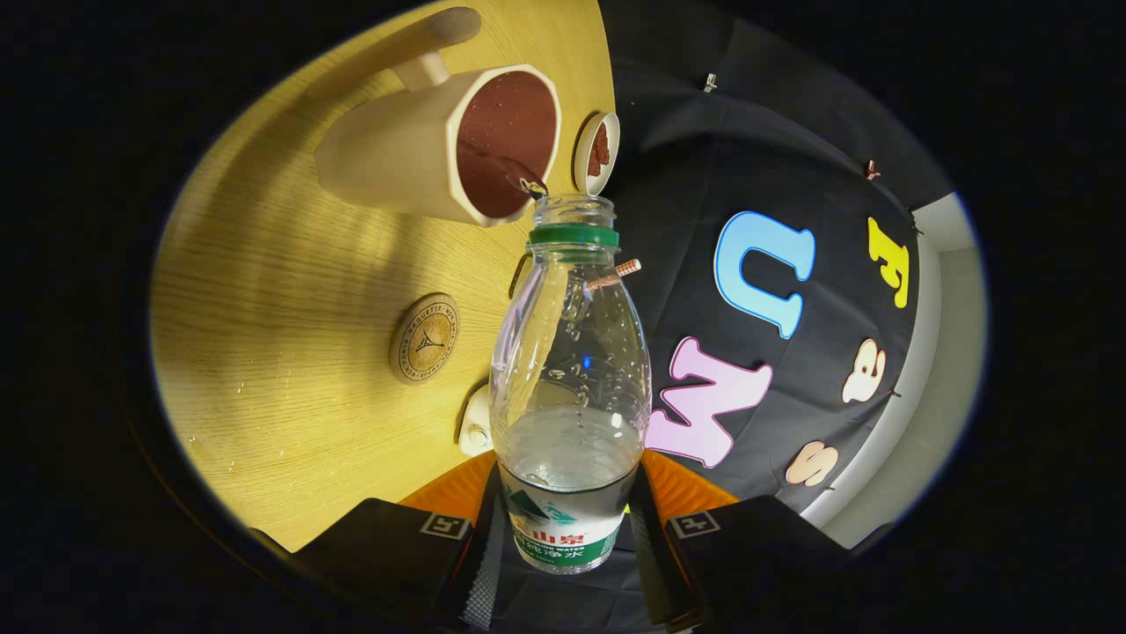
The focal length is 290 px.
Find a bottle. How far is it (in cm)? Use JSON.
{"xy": [570, 379], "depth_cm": 8.6}
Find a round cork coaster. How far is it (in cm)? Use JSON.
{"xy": [424, 339], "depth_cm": 24.4}
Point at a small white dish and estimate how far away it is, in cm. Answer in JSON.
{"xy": [598, 151], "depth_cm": 46.0}
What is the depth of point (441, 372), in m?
0.277
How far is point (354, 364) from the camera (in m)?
0.170
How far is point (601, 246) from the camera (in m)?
0.090
